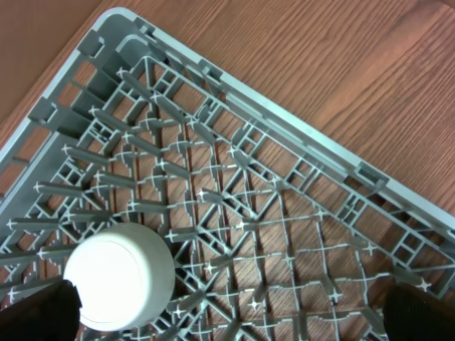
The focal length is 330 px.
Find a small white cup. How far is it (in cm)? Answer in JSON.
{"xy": [119, 270], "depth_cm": 32.8}
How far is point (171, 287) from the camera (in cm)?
35.6
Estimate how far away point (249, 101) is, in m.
0.354
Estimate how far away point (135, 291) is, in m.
0.322
